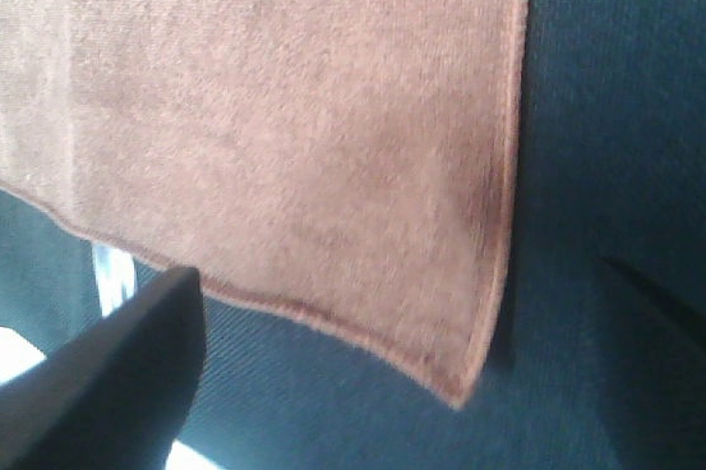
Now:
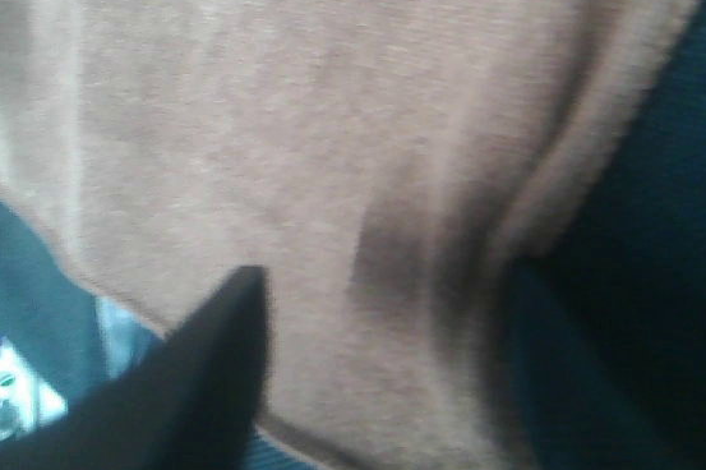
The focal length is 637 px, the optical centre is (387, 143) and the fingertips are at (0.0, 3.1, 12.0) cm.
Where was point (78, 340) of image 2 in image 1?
[71, 289]
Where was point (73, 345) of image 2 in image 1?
[67, 296]
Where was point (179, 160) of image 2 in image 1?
[150, 115]
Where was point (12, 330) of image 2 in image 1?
[10, 311]
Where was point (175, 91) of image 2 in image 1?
[144, 59]
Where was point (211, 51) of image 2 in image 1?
[170, 22]
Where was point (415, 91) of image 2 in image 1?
[317, 17]
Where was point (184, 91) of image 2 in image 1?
[151, 58]
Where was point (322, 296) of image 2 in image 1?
[269, 186]
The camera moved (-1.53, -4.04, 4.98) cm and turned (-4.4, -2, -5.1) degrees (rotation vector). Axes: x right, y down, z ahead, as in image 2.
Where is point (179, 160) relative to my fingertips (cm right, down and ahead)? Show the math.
Same point in image 1: (150, 115)
Lens distortion: small
With the camera's turn undone = (150, 115) rotated by (4.4, 2, 5.1) degrees = (179, 46)
Disparity in y = 46 - 160 = -114 px
Pixels from centre = 46 - 143 = -97 px
Depth = (focal length × move down - pixels from centre × move ahead) / disparity = (637 × (-4.04) - (-97) × 4.98) / (-114) = (-2573.48 - (-483.06)) / (-114) = -2090.42 / (-114) = 18.3 cm
Right of the camera = (x - centre x) × depth / focal length = (179 - 387) × 18.3 / 637 = -6.0 cm
Down from the camera = (y - centre y) × depth / focal length = (160 - 143) × 18.3 / 637 = 0.5 cm
Offset = (right, down, depth) - fingertips = (-6.0, 0.5, 18.3) - (0.0, 3.1, 12.0) = (-6.0, -2.6, 6.3) cm
Would the fingertips close on that exact spot? no
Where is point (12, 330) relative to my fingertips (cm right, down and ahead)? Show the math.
Same point in image 1: (10, 311)
Lens distortion: small
With the camera's turn undone = (10, 311) rotated by (4.4, 2, 5.1) degrees = (34, 225)
Disparity in y = 225 - 330 = -105 px
Pixels from centre = 225 - 143 = 82 px
Depth = (focal length × move down - pixels from centre × move ahead) / disparity = (637 × (-4.04) - 82 × 4.98) / (-105) = (-2573.48 - 408.36) / (-105) = -2981.84 / (-105) = 28.4 cm
Right of the camera ≈ -16.5 cm
Down from the camera ≈ 8.2 cm
Offset = (right, down, depth) - fingertips = (-16.5, 8.2, 28.4) - (0.0, 3.1, 12.0) = (-16.5, 5.1, 16.4) cm
Would the fingertips close on that exact spot? no
